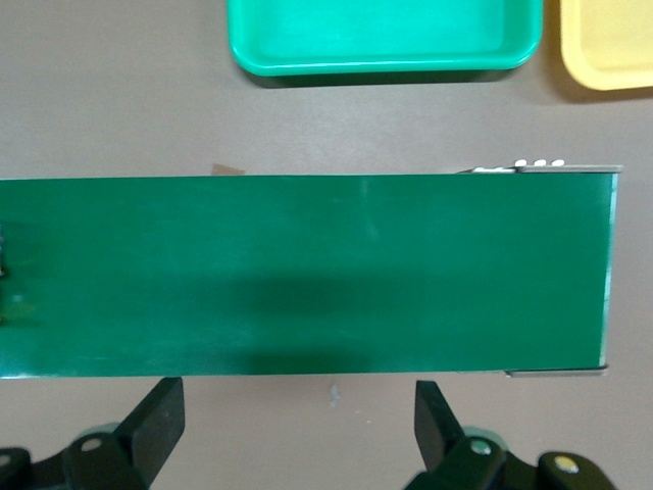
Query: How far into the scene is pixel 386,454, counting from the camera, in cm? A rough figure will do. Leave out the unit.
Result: 38
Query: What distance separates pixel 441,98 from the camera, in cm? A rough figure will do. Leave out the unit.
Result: 35
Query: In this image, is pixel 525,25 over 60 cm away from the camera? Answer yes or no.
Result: No.
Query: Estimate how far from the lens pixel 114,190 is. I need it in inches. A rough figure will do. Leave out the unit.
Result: 11
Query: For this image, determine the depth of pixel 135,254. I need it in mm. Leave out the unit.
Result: 286
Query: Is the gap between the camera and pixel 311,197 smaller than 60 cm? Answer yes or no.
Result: Yes.
